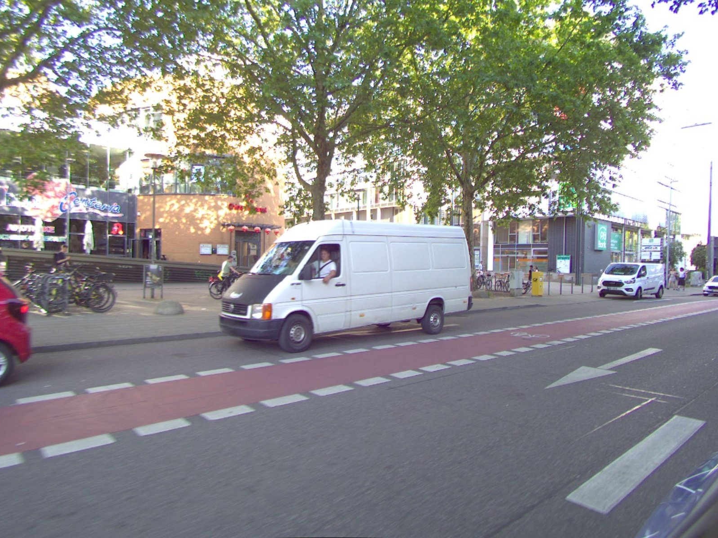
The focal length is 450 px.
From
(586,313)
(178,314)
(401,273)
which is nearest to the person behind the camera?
(401,273)

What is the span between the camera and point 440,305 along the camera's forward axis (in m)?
10.8

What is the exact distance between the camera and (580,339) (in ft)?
32.6

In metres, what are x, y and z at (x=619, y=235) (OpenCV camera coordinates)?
(30.30, -3.79, 53.87)

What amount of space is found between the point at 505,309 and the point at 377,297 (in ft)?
30.5

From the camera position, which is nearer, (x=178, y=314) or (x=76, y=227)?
(x=178, y=314)

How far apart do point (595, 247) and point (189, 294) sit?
43311mm

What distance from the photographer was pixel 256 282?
8.03m

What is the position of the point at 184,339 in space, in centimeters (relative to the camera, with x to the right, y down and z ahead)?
(-352, 137, 878)

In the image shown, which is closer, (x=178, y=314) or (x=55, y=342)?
(x=55, y=342)

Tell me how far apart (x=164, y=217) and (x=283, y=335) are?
107ft

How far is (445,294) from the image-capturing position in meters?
10.9

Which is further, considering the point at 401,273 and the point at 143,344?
the point at 401,273

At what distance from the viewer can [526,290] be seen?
2576cm

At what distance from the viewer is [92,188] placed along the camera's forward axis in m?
35.1

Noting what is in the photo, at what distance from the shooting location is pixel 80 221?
113ft

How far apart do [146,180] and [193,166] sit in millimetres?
20210

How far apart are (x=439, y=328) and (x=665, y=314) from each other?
9.71 m

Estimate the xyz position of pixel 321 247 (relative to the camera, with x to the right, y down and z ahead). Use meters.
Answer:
(-0.80, -0.44, 9.49)

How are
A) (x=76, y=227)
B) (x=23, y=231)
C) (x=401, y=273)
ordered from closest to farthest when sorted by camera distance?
(x=401, y=273) → (x=23, y=231) → (x=76, y=227)

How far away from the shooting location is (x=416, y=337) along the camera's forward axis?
992cm

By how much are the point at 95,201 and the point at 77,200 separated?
1.27 meters

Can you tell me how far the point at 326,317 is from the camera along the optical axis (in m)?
8.47
